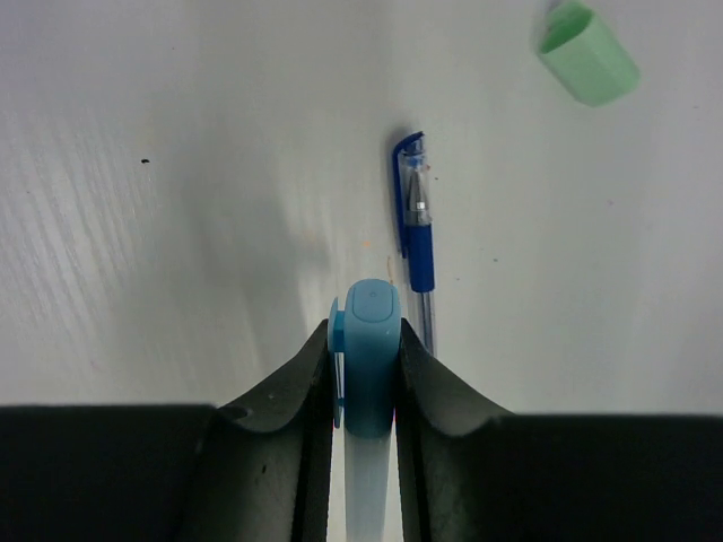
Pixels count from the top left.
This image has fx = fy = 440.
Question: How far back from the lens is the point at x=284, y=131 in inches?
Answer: 6.0

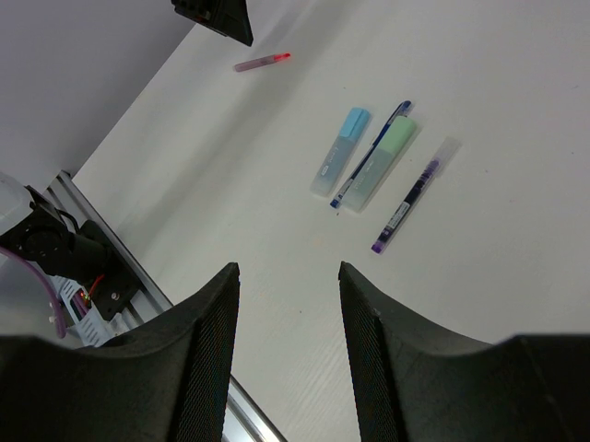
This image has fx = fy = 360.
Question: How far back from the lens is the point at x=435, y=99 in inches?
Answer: 15.7

